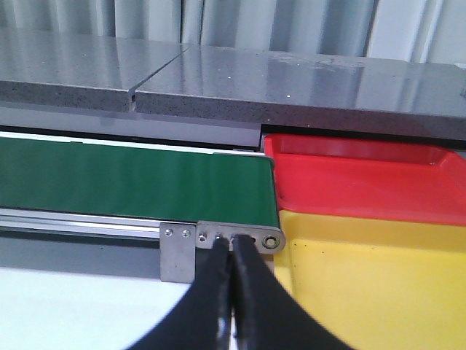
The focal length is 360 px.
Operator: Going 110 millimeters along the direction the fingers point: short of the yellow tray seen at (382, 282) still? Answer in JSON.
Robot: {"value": true}
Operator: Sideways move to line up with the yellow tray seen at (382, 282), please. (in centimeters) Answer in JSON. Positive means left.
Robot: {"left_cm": -14.7}
